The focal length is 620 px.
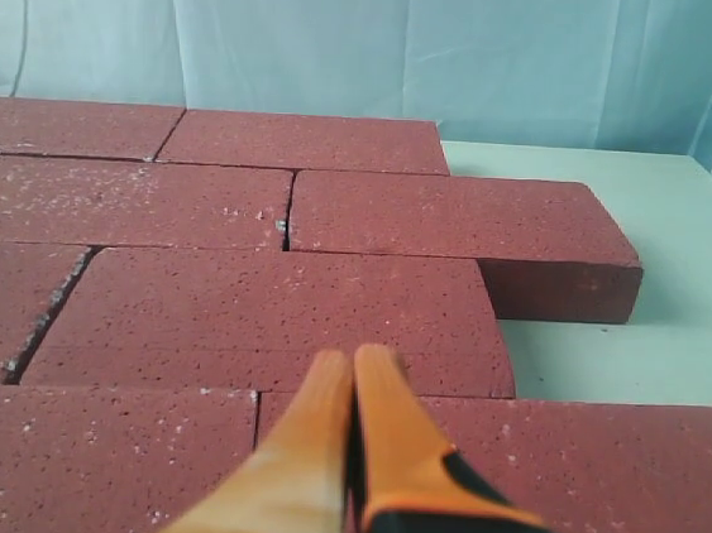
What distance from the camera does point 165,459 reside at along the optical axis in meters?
0.266

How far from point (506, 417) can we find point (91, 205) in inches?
12.19

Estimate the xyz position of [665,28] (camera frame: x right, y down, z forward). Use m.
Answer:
(0.321, -0.247, 0.636)

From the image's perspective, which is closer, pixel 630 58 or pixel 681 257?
pixel 681 257

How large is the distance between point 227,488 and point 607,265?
382mm

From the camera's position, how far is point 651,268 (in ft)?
1.639

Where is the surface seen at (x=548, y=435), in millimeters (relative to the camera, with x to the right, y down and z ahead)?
(86, 75, 285)

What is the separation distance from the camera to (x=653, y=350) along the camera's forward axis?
41.9 centimetres

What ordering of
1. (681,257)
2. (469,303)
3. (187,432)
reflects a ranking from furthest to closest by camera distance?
(681,257), (469,303), (187,432)

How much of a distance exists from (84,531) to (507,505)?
0.217 metres

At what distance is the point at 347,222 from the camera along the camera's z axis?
432 millimetres

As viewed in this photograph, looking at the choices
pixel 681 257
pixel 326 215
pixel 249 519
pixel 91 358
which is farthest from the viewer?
pixel 681 257

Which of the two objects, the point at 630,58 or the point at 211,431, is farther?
the point at 630,58

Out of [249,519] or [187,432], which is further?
[187,432]

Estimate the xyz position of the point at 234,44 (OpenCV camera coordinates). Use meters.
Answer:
(-0.133, -0.243, 0.674)

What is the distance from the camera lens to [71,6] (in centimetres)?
66.2

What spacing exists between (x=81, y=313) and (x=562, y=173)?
1.572 ft

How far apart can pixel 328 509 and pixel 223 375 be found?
25.0 cm

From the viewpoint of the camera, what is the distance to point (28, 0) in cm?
66.2

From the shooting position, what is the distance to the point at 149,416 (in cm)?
28.3

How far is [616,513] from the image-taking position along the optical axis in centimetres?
25.6

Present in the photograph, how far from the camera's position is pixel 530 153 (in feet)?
2.205

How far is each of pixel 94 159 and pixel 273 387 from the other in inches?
11.21
